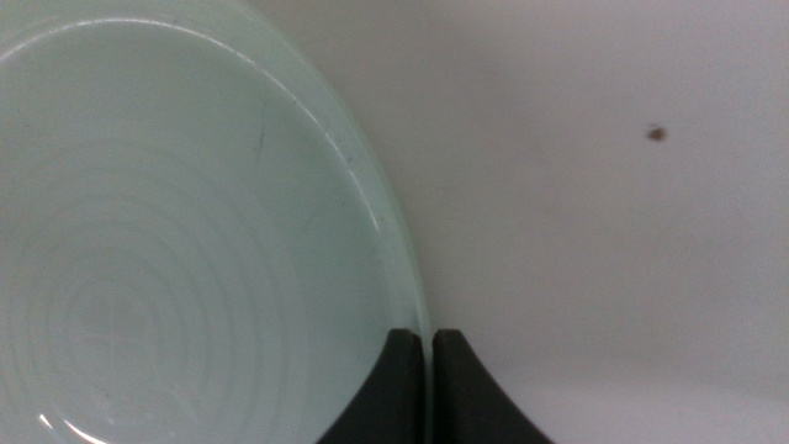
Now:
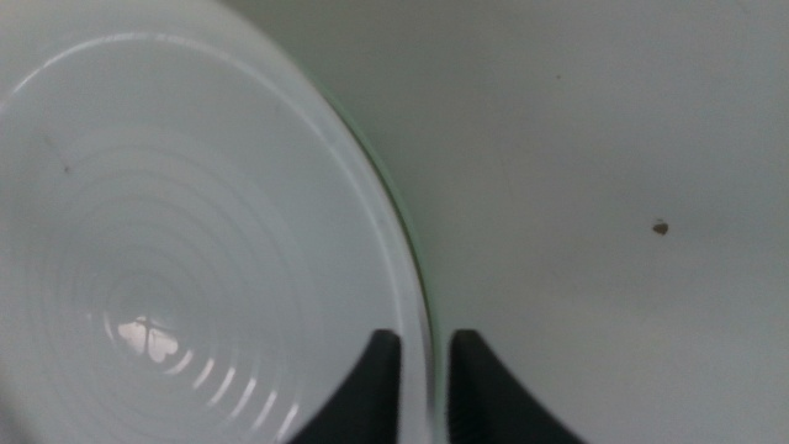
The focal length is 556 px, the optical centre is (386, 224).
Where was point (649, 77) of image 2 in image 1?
out of view
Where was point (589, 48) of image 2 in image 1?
out of view
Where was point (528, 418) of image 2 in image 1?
on the gripper
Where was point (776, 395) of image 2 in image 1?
out of view
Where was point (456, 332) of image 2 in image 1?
on the gripper
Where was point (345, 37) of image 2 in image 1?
out of view
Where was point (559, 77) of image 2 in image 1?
out of view
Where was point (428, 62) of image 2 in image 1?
out of view
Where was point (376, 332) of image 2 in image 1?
on the gripper
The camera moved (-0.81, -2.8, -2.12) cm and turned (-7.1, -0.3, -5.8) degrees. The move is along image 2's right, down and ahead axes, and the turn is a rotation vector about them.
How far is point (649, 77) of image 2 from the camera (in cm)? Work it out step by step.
In image 1: out of view, so can't triangulate
Estimated depth ~ 12.5 cm
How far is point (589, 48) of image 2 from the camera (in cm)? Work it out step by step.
In image 1: out of view, so can't triangulate
Estimated depth ~ 12.8 cm
